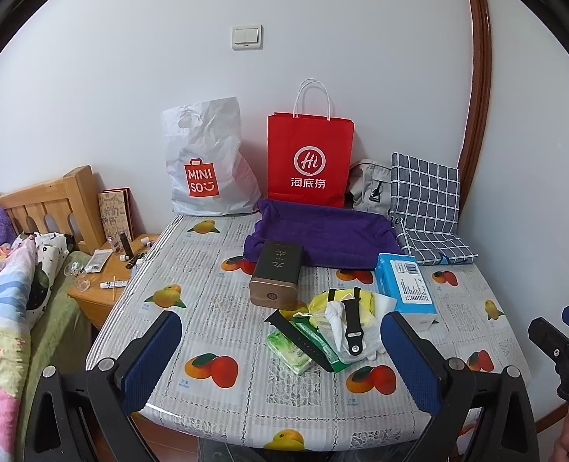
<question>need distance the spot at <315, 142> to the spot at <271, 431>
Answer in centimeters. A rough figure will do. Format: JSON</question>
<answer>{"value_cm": 62}</answer>
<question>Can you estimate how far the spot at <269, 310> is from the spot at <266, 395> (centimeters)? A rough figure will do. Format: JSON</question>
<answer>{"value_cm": 16}</answer>
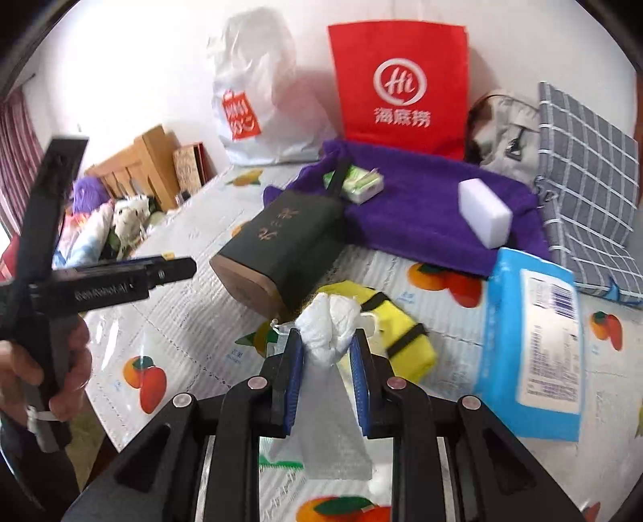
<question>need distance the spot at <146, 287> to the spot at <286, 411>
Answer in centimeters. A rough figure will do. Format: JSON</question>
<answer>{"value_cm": 11}</answer>
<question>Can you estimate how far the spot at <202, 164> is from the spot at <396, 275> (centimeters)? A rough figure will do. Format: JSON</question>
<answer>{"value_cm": 81}</answer>
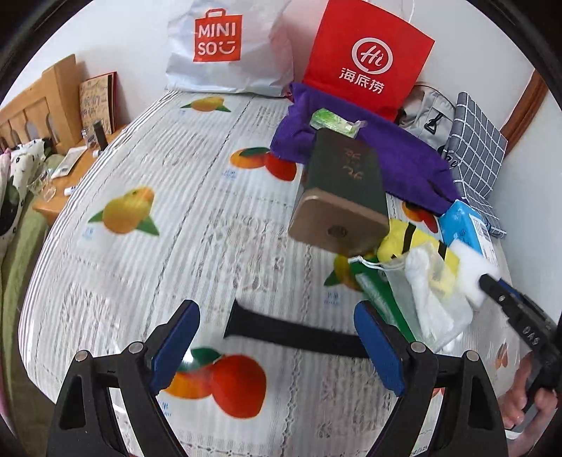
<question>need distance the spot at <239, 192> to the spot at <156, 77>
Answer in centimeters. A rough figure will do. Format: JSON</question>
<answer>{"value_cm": 54}</answer>
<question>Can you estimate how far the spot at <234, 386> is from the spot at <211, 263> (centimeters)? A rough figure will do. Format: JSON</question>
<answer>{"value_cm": 10}</answer>
